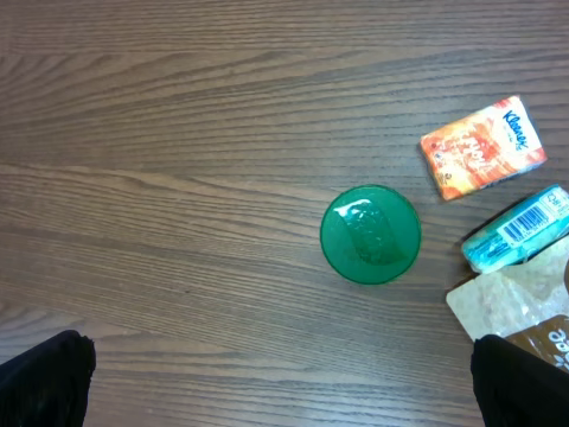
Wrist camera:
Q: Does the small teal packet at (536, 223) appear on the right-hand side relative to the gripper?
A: yes
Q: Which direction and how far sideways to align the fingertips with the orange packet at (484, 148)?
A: Roughly 14.1 cm right.
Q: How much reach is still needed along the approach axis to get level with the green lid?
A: Still 14.9 cm.
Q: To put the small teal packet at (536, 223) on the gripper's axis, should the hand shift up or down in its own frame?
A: It's down.
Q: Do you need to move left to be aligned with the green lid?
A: no
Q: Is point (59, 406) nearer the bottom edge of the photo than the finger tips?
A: Yes.
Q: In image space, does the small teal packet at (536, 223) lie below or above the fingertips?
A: In the photo, the small teal packet at (536, 223) is above the fingertips.
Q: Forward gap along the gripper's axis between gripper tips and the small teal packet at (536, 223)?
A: 15.5 cm along the approach axis.
